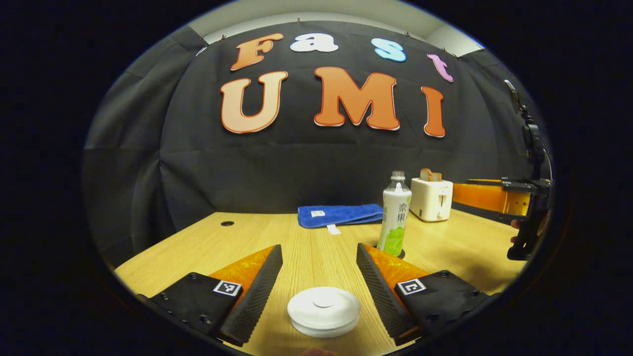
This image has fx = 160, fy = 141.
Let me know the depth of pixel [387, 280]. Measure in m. ~0.077 m
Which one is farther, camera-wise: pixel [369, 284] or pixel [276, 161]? pixel [276, 161]
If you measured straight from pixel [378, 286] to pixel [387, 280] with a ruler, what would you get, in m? ~0.008 m
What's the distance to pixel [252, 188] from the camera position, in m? ~0.635 m
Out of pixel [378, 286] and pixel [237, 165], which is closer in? pixel [378, 286]
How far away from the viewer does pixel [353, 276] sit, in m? ~0.253 m
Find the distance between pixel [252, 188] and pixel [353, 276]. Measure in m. ~0.544 m
